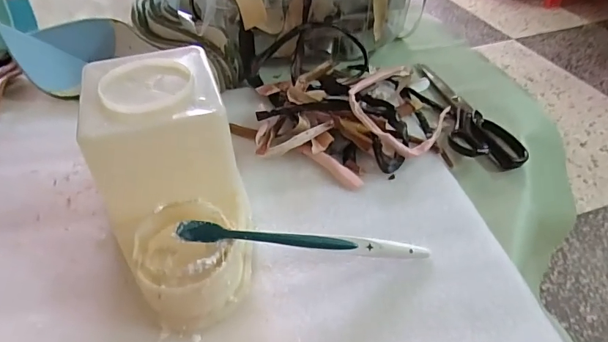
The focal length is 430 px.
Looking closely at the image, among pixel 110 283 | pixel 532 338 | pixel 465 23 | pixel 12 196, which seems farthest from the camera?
pixel 465 23

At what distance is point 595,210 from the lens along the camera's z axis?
4.291 ft

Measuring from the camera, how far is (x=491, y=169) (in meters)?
0.421

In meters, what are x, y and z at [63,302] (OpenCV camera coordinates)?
(-0.173, 0.094, 0.309)

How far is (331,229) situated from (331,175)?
6.3 cm

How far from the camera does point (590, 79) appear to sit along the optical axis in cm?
186.2

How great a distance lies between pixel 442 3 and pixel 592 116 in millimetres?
1249

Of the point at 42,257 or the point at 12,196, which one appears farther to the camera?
the point at 12,196

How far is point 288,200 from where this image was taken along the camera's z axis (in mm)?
378

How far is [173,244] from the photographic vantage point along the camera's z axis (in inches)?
12.27

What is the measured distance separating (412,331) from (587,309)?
1029mm

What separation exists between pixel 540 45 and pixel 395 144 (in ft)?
7.012

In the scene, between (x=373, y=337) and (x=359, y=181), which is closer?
(x=373, y=337)

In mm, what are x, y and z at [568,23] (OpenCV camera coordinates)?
(1387, -773, 2249)

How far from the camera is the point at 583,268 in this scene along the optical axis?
115.4 cm

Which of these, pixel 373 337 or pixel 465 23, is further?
pixel 465 23

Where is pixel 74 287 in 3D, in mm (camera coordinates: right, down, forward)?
(-170, 86, 318)

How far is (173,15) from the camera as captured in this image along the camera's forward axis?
55.3 cm

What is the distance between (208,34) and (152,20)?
0.094m

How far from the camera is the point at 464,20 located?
92.00 inches

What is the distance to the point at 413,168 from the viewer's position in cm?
40.5

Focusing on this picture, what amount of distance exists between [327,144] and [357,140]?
29 mm

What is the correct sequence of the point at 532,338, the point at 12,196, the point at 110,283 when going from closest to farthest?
the point at 532,338, the point at 110,283, the point at 12,196
